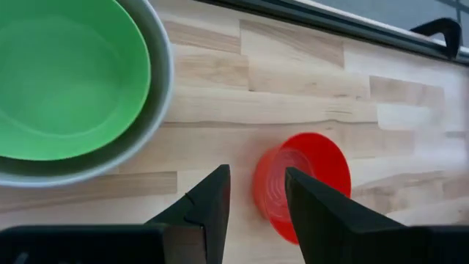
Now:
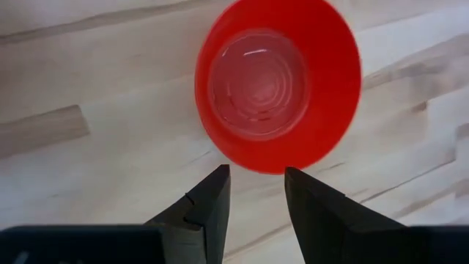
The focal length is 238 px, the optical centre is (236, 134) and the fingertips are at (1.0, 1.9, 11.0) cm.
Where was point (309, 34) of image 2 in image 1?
[320, 157]
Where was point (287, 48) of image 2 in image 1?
[304, 161]
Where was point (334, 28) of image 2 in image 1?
[335, 156]
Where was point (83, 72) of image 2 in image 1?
[187, 152]
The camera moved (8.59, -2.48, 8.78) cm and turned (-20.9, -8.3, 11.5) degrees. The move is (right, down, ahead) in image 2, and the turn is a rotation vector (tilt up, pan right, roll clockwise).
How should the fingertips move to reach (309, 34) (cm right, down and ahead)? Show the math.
Match in image 1: (320, 157)
Lens distortion: small
Corrected for the turn = (320, 157) rotated by (20.9, 8.3, -11.5) degrees = (360, 44)
Parallax in x = 360 - 309 = 51 px
Pixels from centre = 360 - 236 = 124 px
Depth = (focal length · move right - pixels from centre · move ahead) / parallax = (238 · 8.59 - 124 · 8.78) / 51 = (2044.42 - 1088.72) / 51 = 955.7 / 51 = 18.7 cm
Right of the camera = (x - centre x) · depth / focal length = (309 - 236) · 18.7 / 238 = 5.7 cm
Down from the camera = (y - centre y) · depth / focal length = (34 - 134) · 18.7 / 238 = -7.9 cm
Offset = (right, down, depth) - fingertips = (5.7, -7.9, 18.7) - (1.0, 1.9, 11.0) = (4.7, -9.8, 7.7) cm
Between the fingers? no
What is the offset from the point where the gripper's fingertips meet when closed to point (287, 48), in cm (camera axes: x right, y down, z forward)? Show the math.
Match in image 1: (304, 161)
Lens distortion: small
Corrected for the turn = (304, 161) rotated by (20.9, 8.3, -11.5) degrees = (342, 53)
Parallax in x = 342 - 287 = 55 px
Pixels from centre = 342 - 236 = 106 px
Depth = (focal length · move right - pixels from centre · move ahead) / parallax = (238 · 8.59 - 106 · 8.78) / 55 = (2044.42 - 930.68) / 55 = 1113.74 / 55 = 20.2 cm
Right of the camera = (x - centre x) · depth / focal length = (287 - 236) · 20.2 / 238 = 4.3 cm
Down from the camera = (y - centre y) · depth / focal length = (48 - 134) · 20.2 / 238 = -7.3 cm
Offset = (right, down, depth) - fingertips = (4.3, -7.3, 20.2) - (1.0, 1.9, 11.0) = (3.3, -9.2, 9.2) cm
Between the fingers? no
